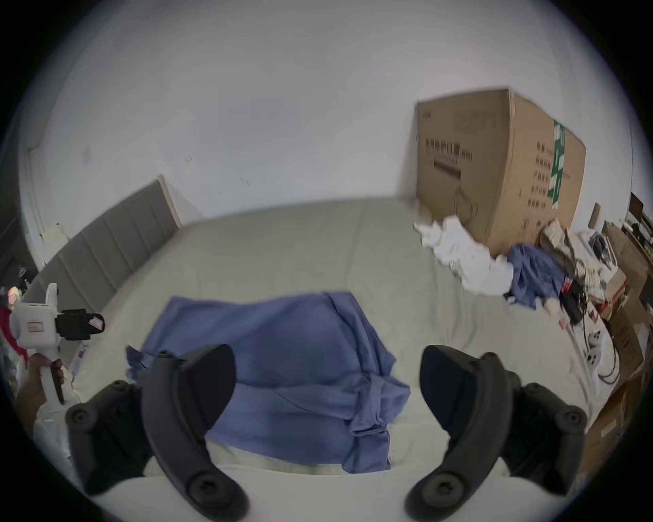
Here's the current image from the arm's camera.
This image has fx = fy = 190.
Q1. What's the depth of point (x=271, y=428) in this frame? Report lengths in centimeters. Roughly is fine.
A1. The estimated depth of point (x=271, y=428) from the camera is 22 cm.

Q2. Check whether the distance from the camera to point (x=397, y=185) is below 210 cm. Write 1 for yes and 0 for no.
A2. 1

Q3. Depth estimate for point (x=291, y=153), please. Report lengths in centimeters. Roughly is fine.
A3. Judging by eye, point (x=291, y=153) is 86 cm from the camera.

